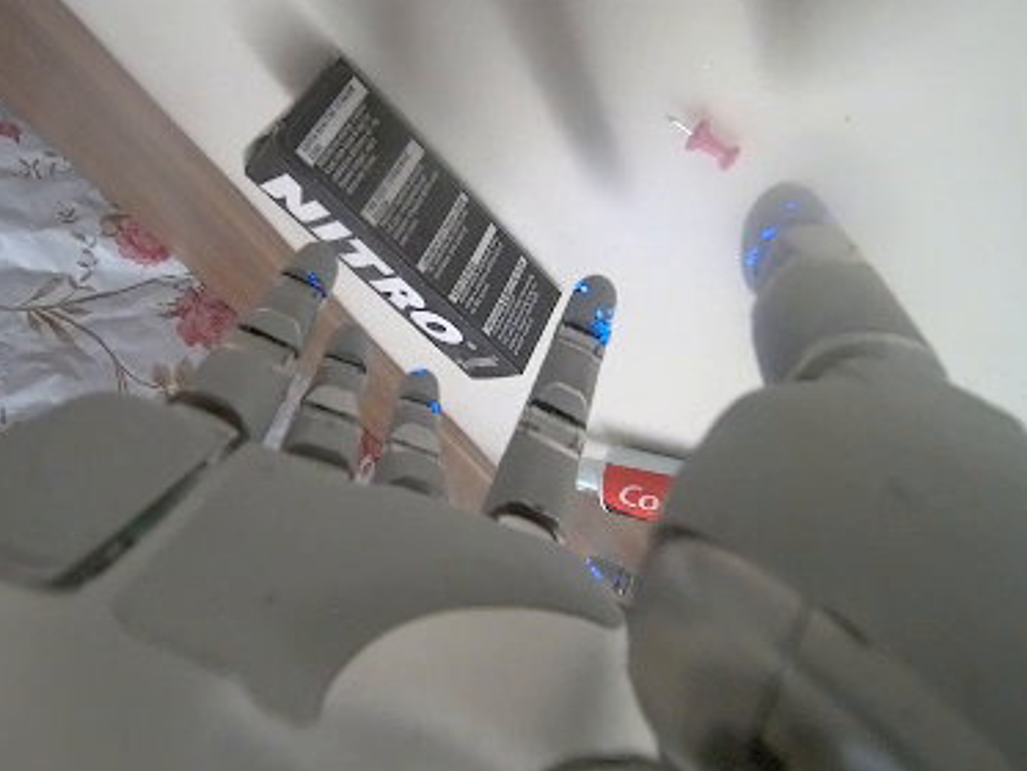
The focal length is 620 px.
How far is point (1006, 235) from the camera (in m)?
0.16
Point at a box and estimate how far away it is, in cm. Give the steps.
Position in the image: (340, 161)
Endpoints: (363, 280), (459, 185)
Size in pixels = sqrt((459 - 363)^2 + (280 - 185)^2) = 135 px
Physical size: about 5.1 cm
Distance = focal length * physical size / size in pixels = 620 * 5.1 / 135 = 23.4 cm
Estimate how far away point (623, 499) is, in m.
0.35
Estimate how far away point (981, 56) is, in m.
0.13
